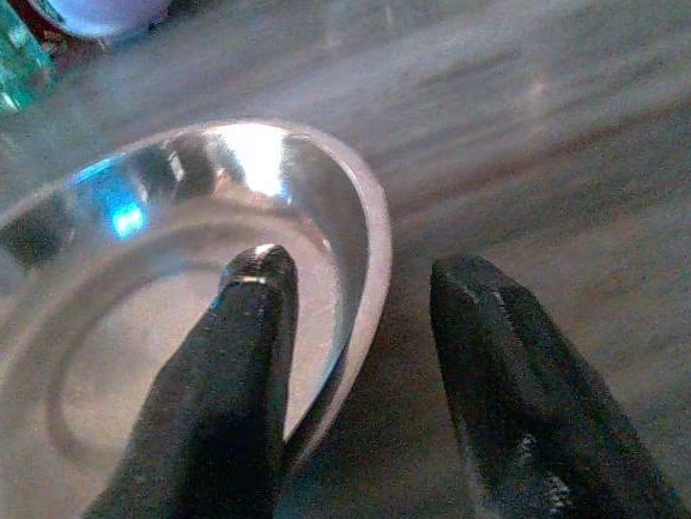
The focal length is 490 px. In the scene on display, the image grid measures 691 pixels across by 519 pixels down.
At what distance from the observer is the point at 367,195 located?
5.56 inches

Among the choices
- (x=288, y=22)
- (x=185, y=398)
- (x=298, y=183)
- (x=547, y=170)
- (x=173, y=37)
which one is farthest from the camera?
(x=173, y=37)

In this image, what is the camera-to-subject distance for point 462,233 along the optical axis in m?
0.140

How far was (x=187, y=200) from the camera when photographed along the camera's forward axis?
202mm

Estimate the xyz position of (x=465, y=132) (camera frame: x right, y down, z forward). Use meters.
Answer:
(0.043, -0.046, 0.175)

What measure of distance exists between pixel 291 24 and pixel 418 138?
0.640 feet

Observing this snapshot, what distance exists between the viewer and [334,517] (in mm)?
90

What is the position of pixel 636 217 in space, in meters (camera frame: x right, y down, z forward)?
(0.074, -0.011, 0.126)

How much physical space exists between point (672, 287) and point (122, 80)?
0.365 metres

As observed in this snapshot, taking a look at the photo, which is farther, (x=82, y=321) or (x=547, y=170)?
(x=82, y=321)

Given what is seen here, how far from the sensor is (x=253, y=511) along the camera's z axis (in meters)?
0.066

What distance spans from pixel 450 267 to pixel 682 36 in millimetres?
152

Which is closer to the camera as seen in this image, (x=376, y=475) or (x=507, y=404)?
(x=507, y=404)

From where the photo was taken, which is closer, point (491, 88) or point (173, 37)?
point (491, 88)

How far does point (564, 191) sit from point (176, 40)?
34.8 cm

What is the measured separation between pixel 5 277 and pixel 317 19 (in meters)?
0.239

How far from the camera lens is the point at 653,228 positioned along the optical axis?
0.401 feet

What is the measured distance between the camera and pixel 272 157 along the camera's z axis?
17.7cm

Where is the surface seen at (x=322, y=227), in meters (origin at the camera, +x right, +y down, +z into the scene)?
(-0.008, -0.011, 0.167)

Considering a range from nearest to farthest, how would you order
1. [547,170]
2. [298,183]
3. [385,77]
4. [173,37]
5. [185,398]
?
[185,398], [547,170], [298,183], [385,77], [173,37]

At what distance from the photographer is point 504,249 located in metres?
0.131

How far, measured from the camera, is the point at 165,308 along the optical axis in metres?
0.174

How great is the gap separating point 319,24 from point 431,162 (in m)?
0.189
